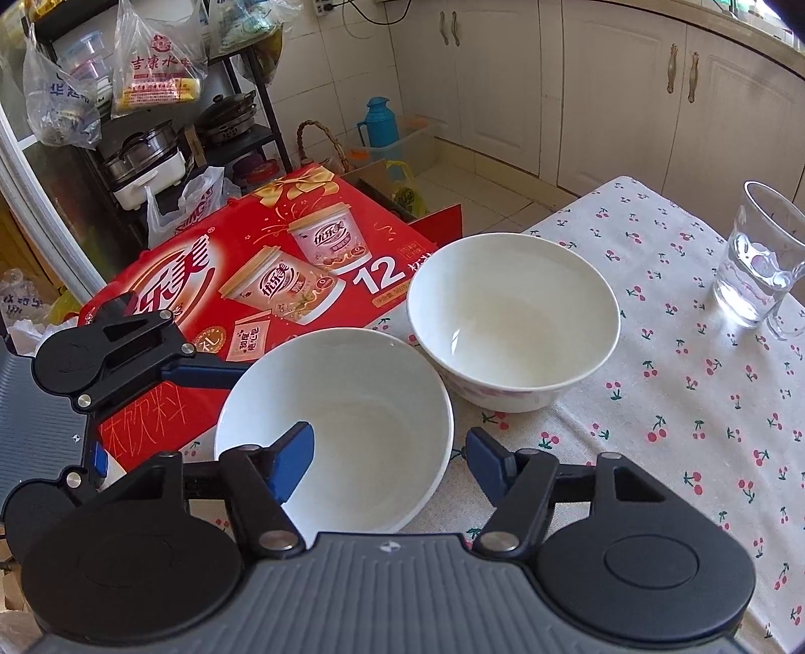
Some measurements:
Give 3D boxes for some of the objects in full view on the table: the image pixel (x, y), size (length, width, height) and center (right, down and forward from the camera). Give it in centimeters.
white bowl: [511, 322]; [10.7, 10.5, 5.5]; [6.2, 0.1, 20.2] cm

